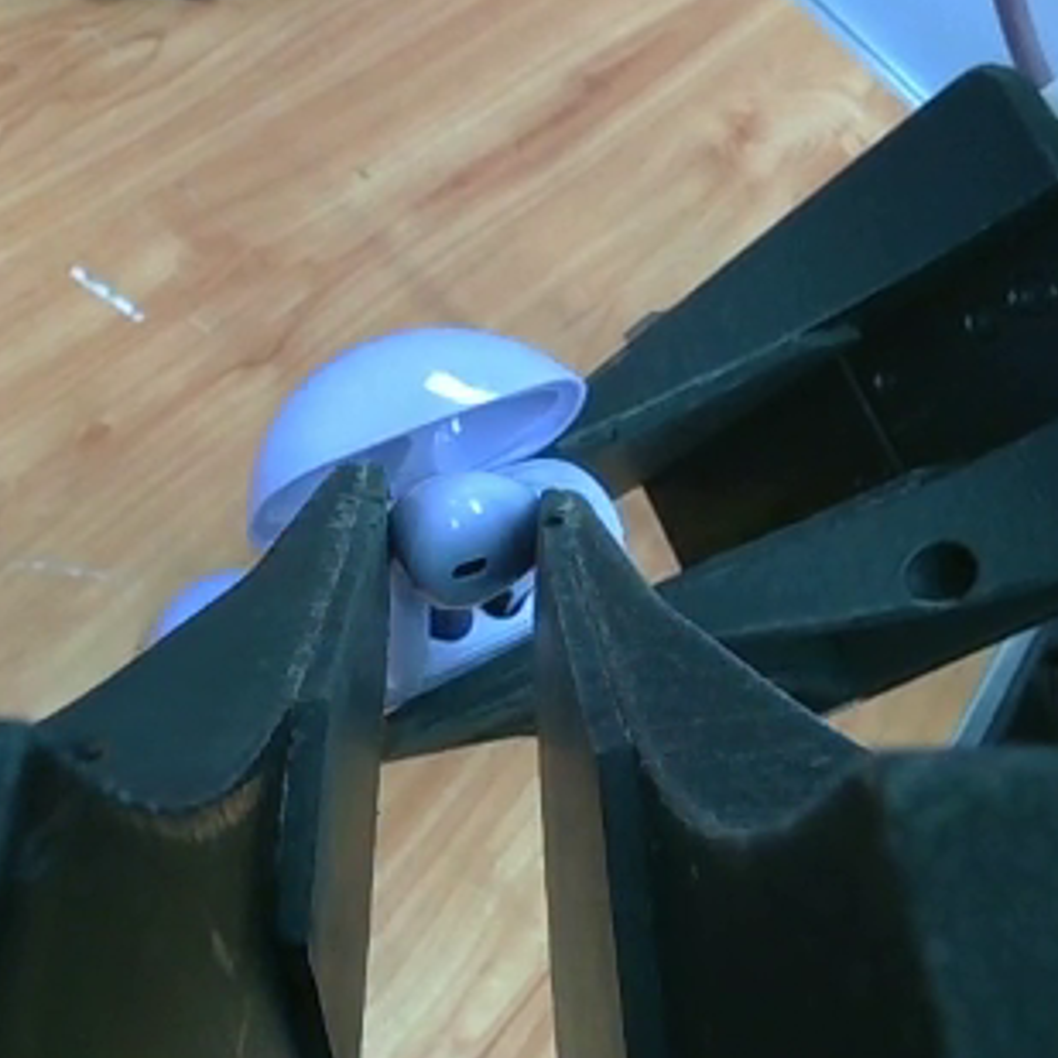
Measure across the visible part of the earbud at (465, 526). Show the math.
Real size ≈ 1.4 cm
Endpoints: (465, 474), (465, 607)
Size in pixels = 607 − 474 = 133 px
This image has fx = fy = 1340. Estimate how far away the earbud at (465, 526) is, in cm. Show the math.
Depth = focal length × real size / size in pixels = 1340 × 1.4 / 133 = 14.1 cm
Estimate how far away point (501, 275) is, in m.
0.47
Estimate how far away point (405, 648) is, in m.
0.16
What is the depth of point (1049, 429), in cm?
17.6
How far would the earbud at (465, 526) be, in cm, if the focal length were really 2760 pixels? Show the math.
Depth = focal length × real size / size in pixels = 2760 × 1.4 / 133 = 29.1 cm
